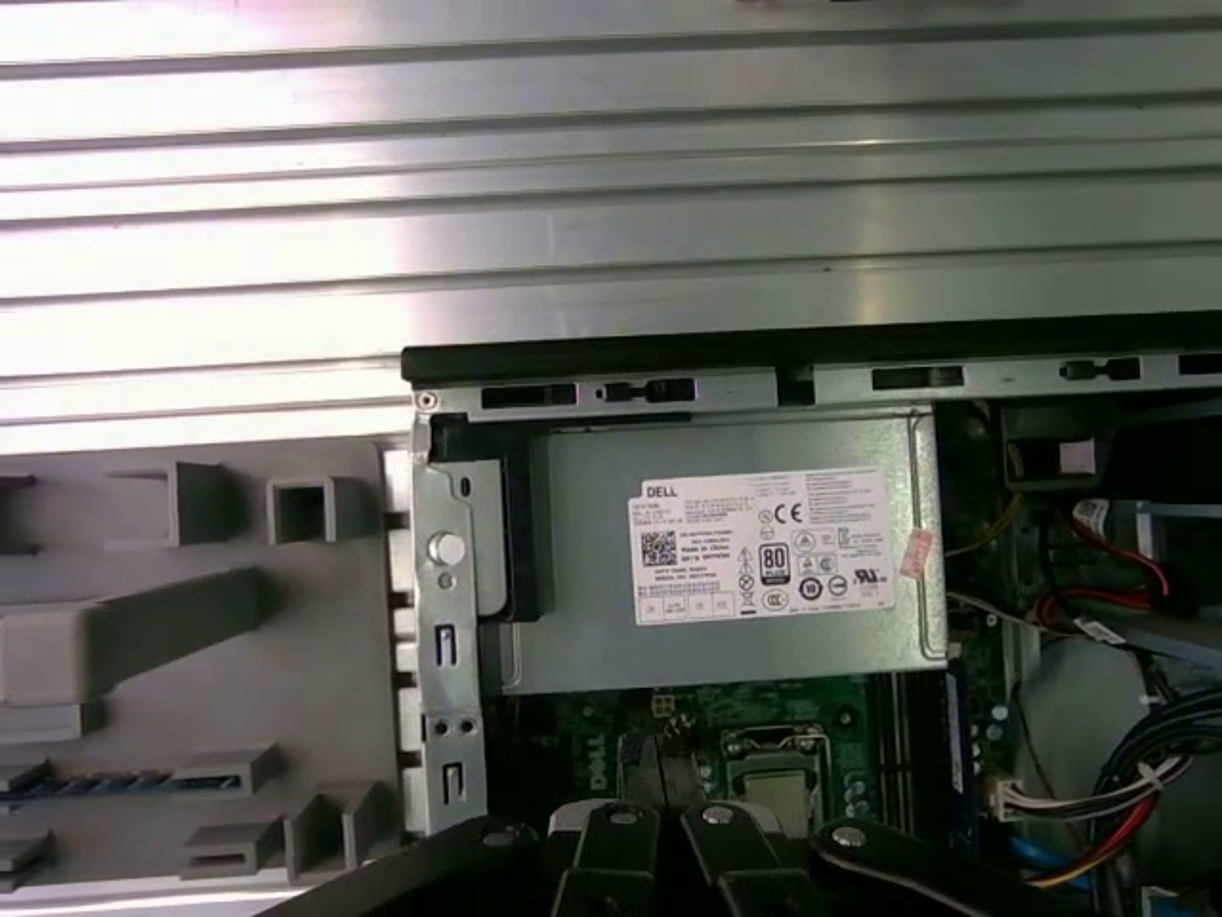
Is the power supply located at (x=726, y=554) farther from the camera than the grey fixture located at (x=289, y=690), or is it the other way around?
grey fixture
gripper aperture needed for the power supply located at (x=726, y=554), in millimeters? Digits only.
81
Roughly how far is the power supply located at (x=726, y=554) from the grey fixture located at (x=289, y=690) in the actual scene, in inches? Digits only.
10.0
